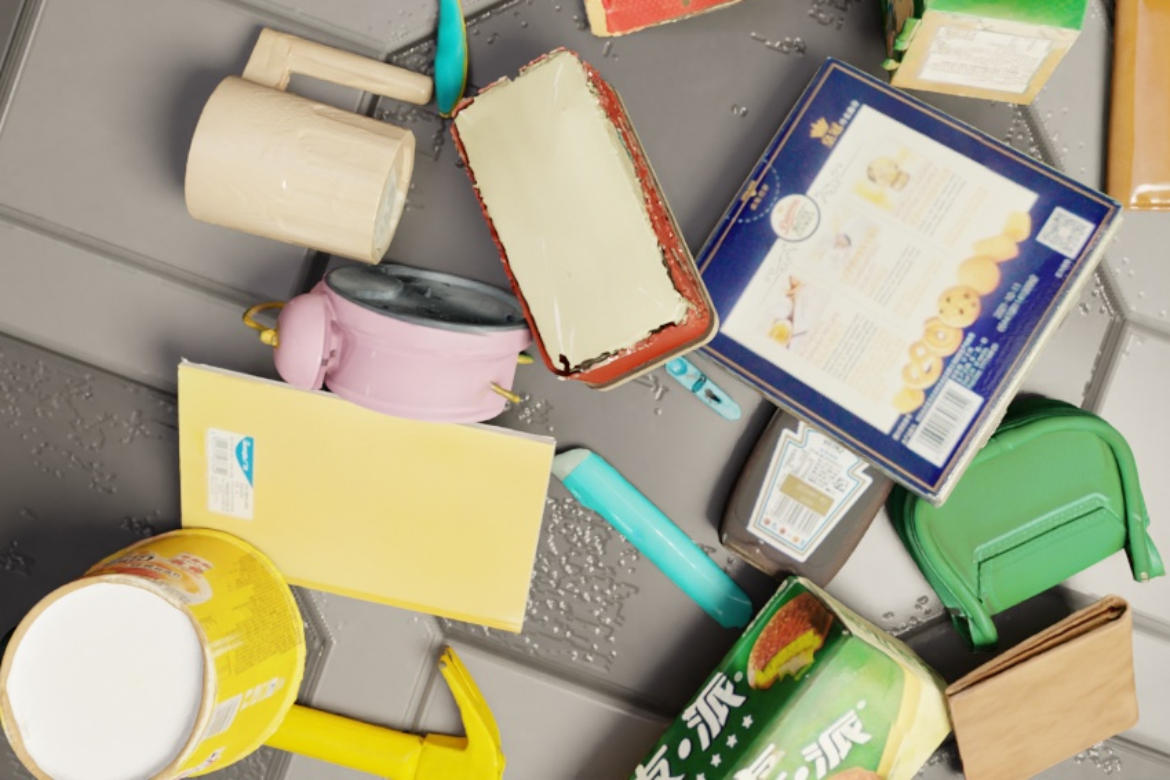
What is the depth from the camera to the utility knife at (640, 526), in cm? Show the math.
Opposite edges: (558, 452), (748, 623)
Physical size parallel to the image plane ≈ 14.9 cm
Size in the image = sqrt((748 - 558)^2 + (623 - 452)^2) = 256 px
Focal length ≈ 1260 px
Distance = focal length * physical size / size in the image = 1260 * 14.9 / 256 = 73.3 cm
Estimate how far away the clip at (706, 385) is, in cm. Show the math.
Opposite edges: (670, 360), (738, 419)
Physical size parallel to the image plane ≈ 5.2 cm
Size in the image = sqrt((738 - 670)^2 + (419 - 360)^2) = 90 px
Distance = focal length * physical size / size in the image = 1260 * 5.2 / 90 = 72.8 cm
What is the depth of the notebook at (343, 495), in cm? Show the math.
Opposite edges: (179, 457), (540, 533)
Physical size parallel to the image plane ≈ 20.7 cm
Size in the image = sqrt((540 - 179)^2 + (533 - 457)^2) = 369 px
Distance = focal length * physical size / size in the image = 1260 * 20.7 / 369 = 70.7 cm
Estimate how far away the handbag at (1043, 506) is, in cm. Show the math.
Opposite edges: (911, 557), (1135, 461)
Physical size parallel to the image plane ≈ 13.7 cm
Size in the image = sqrt((1135 - 911)^2 + (557 - 461)^2) = 244 px
Distance = focal length * physical size / size in the image = 1260 * 13.7 / 244 = 70.7 cm
